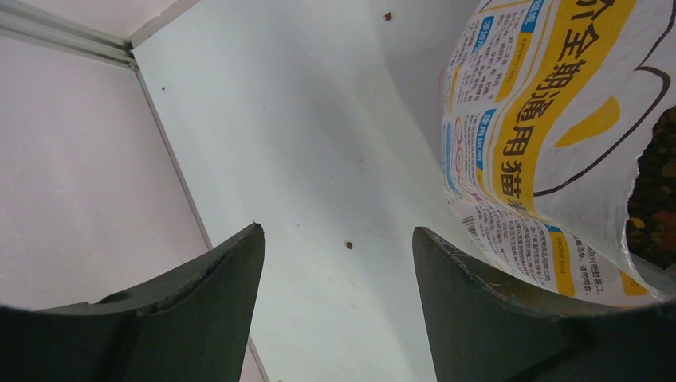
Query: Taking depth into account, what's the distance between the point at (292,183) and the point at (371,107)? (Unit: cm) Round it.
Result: 14
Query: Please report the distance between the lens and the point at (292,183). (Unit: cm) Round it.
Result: 46
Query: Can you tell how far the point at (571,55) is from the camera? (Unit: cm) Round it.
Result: 15
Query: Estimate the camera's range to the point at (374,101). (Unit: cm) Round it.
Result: 42
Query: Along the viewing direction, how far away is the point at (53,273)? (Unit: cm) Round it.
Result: 35
